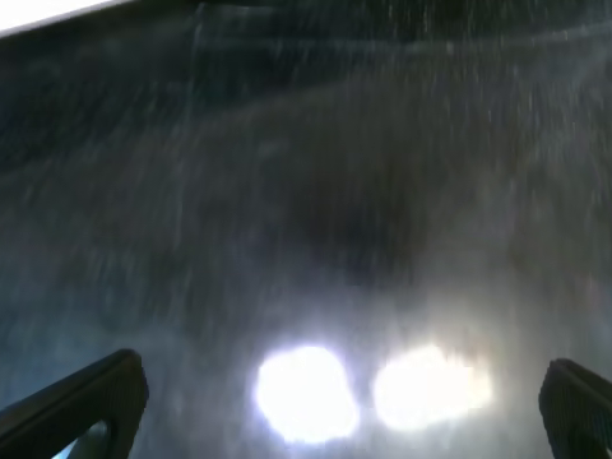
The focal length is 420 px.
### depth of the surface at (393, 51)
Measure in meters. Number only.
0.247

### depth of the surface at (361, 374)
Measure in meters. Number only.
0.239

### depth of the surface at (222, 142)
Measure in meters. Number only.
0.258

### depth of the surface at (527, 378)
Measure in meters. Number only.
0.227

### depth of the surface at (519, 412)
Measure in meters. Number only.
0.226

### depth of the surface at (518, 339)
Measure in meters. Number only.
0.228

